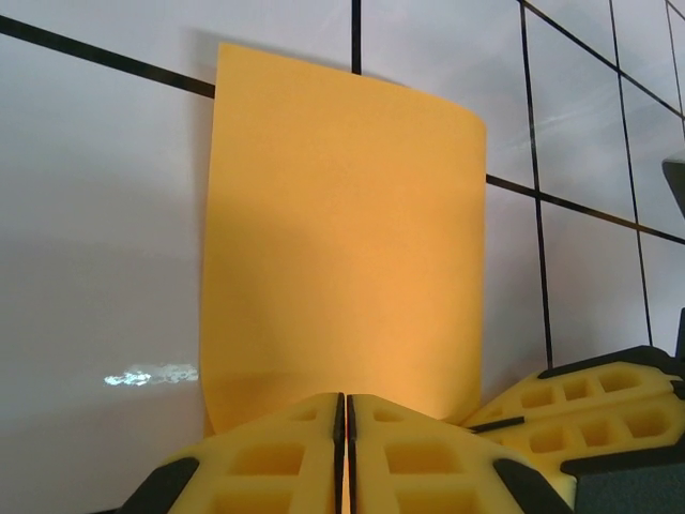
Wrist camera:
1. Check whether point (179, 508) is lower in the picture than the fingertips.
yes
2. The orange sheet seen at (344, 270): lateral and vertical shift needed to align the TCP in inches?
0.0 inches to the left, then 0.5 inches up
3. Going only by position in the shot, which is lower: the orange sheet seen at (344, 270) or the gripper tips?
the gripper tips
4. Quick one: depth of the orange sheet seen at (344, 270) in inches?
4.9 inches
